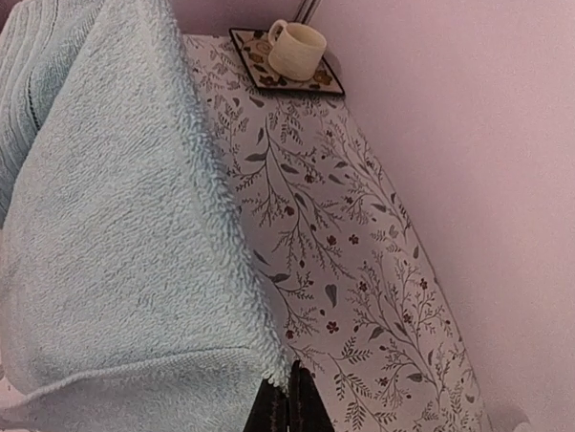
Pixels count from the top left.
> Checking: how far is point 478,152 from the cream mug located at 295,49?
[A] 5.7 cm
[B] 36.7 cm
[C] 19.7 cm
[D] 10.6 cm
[B]
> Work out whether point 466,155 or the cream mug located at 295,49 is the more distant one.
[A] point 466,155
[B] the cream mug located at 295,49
[B]
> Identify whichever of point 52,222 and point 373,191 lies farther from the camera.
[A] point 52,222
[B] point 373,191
[B]
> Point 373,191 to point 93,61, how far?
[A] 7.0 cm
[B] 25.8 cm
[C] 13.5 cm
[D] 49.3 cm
[D]
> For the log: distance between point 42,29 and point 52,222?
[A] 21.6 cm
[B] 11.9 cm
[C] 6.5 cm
[B]
